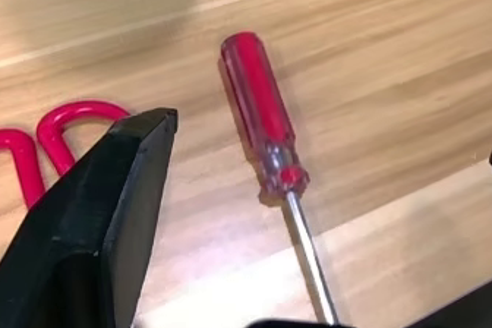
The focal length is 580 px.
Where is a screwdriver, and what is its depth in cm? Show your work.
Pixel: (265, 119)
Endpoints: (263, 185), (306, 172)
Size in pixels = sqrt((306 - 263)^2 + (185 - 172)^2) = 45 px
Real size: about 2.1 cm
Distance = focal length * real size / size in pixels = 580 * 2.1 / 45 = 27.1 cm
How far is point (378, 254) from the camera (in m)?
0.265
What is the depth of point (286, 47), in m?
0.311
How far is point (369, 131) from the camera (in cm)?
29.4
